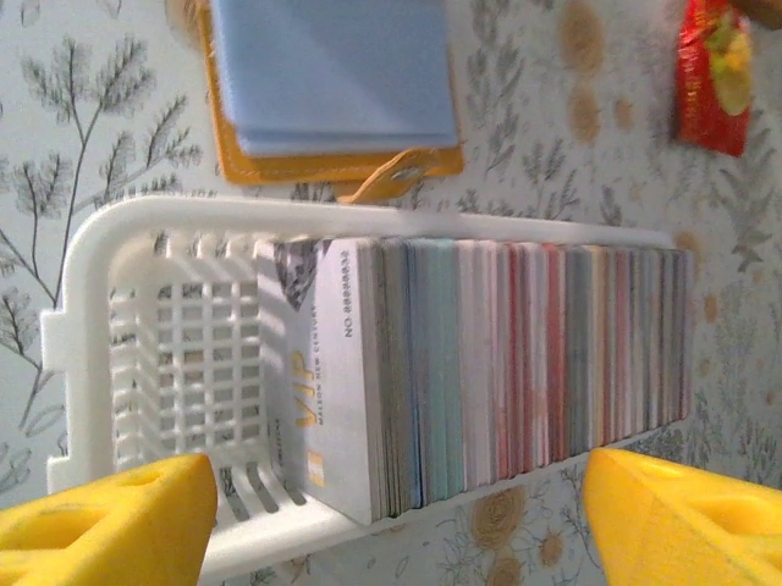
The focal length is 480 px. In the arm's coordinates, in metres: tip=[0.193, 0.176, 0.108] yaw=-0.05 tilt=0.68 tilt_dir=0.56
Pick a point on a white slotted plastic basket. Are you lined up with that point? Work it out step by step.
White slotted plastic basket: at (159, 342)
Going straight down, the gripper lands at: (251, 379)
Offset right in the image ≈ -0.029 m
Offset up in the image ≈ 0.017 m
Image right, in the arm's axes = (cos(yaw), sin(yaw)) = (cos(-0.05), sin(-0.05)) = (0.999, -0.050)
Image up, in the arm's axes = (-sin(yaw), cos(yaw)) = (0.050, 0.999)
Move = offset right × image right + offset up × image up = -0.029 × (0.999, -0.050) + 0.017 × (0.050, 0.999) = (-0.028, 0.018) m
Goal = tip + move = (0.193, 0.176) + (-0.028, 0.018) = (0.165, 0.194) m
Length of the move = √((-0.028)² + 0.018²) = 0.033 m
Lined up (within 0.02 m)? 0.033 ≥ 0.02, so no
